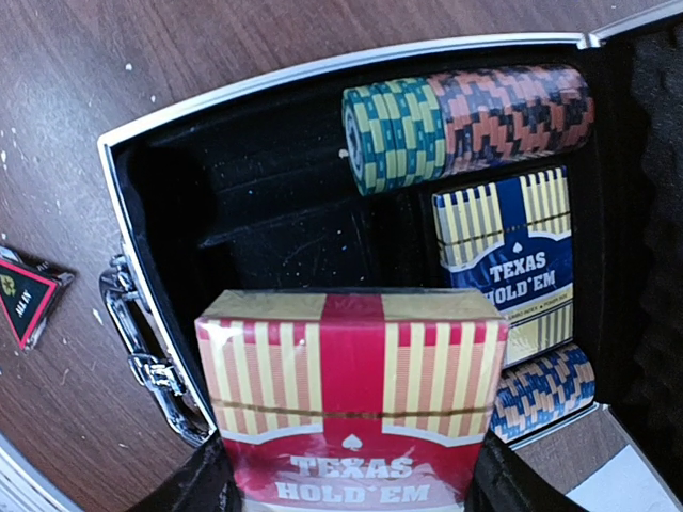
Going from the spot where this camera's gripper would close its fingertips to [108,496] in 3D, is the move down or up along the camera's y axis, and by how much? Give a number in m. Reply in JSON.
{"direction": "down", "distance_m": 0.132}

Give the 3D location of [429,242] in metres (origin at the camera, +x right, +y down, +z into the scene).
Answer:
(0.035, -0.005, 0.149)

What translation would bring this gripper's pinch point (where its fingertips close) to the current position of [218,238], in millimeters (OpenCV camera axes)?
(-52, -60, 43)

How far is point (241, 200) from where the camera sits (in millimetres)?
144

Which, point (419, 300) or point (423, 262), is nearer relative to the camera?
point (419, 300)

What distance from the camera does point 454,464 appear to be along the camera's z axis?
7.6 cm

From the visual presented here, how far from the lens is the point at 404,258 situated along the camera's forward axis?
6.35 inches

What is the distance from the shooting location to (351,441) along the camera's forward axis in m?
0.074

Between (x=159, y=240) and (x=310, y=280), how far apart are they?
67 mm

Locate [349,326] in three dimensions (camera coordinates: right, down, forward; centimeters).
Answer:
(0.1, 1.4, 6.8)

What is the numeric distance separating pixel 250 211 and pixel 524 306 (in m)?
0.127

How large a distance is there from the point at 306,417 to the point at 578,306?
15.0 centimetres

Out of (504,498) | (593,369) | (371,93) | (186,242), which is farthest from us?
(593,369)

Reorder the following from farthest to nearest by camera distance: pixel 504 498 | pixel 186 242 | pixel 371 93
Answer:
pixel 186 242, pixel 371 93, pixel 504 498

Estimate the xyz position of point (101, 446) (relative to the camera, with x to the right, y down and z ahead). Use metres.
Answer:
(-0.163, 0.128, 0.179)

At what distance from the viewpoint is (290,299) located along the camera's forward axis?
0.081 meters

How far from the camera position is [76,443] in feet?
0.580

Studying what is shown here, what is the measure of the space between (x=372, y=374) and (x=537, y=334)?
0.124m

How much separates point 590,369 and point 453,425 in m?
0.131

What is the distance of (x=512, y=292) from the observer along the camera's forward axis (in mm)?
148

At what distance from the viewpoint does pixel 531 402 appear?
5.87 inches

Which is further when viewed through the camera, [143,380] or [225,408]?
[143,380]

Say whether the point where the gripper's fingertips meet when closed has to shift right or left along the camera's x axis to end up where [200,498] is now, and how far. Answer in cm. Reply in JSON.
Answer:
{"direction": "left", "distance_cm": 3.4}

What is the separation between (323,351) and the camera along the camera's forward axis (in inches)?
2.72

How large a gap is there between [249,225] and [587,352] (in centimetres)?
17.6

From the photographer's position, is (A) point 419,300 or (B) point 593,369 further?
(B) point 593,369

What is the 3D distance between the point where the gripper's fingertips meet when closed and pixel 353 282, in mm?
81
